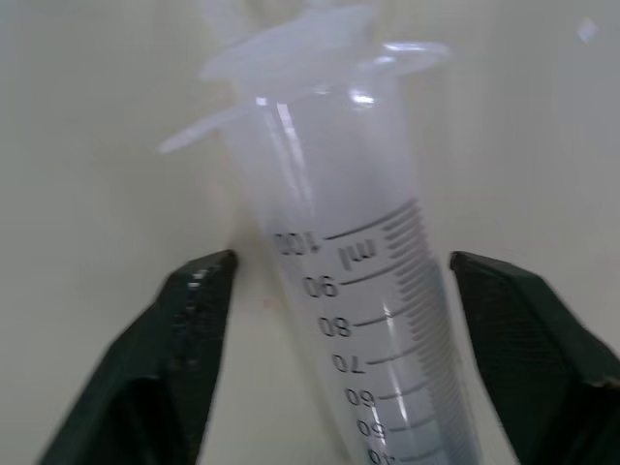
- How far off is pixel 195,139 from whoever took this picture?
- Looks like 80 mm.
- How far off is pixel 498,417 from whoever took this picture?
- Looks like 75 mm.
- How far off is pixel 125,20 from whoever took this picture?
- Looks like 80 mm.
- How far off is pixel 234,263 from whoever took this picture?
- Looks like 89 mm.
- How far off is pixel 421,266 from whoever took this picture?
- Looks like 84 mm.
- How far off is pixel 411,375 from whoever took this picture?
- Looks like 85 mm.
